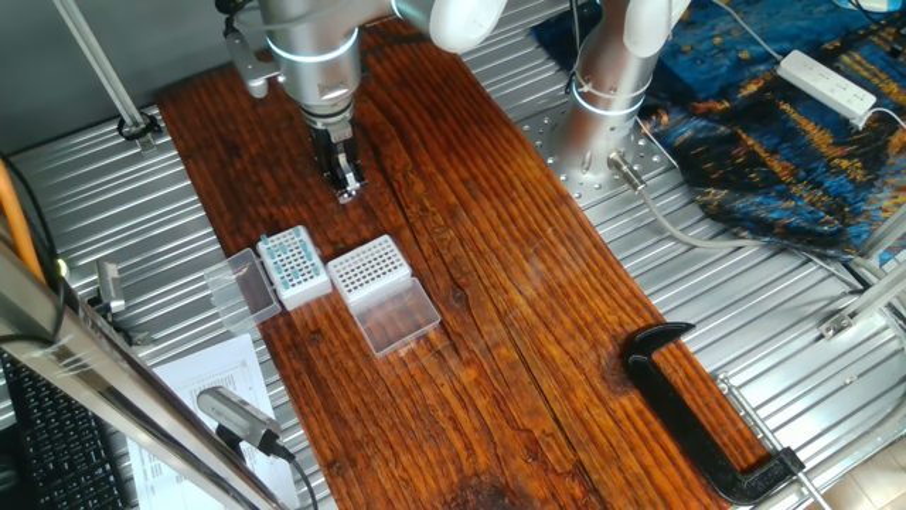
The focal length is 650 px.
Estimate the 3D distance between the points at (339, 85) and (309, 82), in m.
0.04
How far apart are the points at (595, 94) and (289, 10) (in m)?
0.59
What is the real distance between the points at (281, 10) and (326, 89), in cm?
11.4
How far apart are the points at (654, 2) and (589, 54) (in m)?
0.16
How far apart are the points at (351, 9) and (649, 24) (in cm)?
45.8
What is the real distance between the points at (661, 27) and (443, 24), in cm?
45.1
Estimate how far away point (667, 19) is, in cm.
94.7
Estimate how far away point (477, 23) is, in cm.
67.4
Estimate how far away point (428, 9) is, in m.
0.65
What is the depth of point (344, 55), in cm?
73.0
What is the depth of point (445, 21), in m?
0.65
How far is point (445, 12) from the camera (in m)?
0.64
